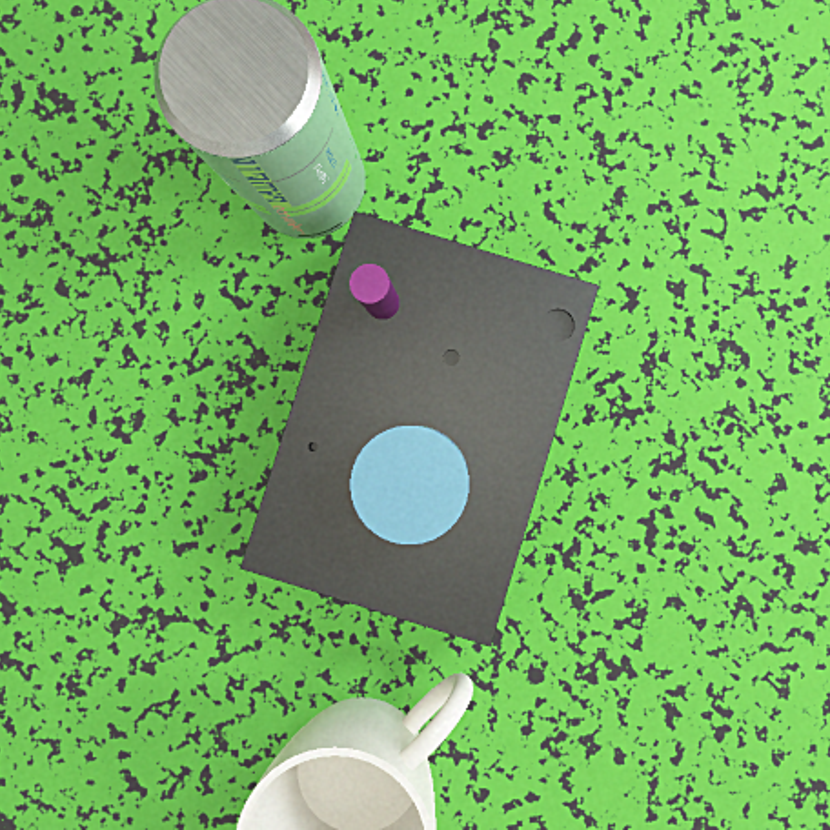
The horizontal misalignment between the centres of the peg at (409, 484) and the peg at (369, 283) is 0.087 meters.
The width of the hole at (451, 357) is 0.008 meters.
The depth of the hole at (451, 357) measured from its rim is 0.004 meters.
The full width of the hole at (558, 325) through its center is 0.016 meters.
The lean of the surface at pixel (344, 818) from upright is 90 deg.
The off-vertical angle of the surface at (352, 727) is 4 deg.
